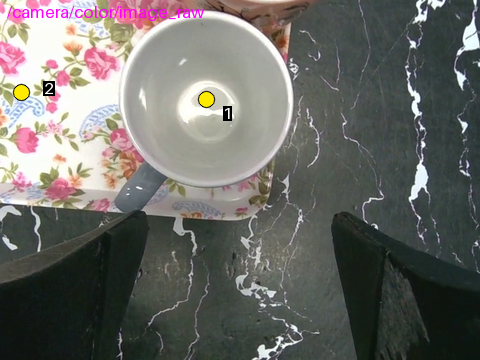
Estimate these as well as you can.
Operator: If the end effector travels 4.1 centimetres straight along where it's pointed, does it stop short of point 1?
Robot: yes
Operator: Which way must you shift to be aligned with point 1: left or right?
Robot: left
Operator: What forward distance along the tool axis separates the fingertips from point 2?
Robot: 9.0 centimetres
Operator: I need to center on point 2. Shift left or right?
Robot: left
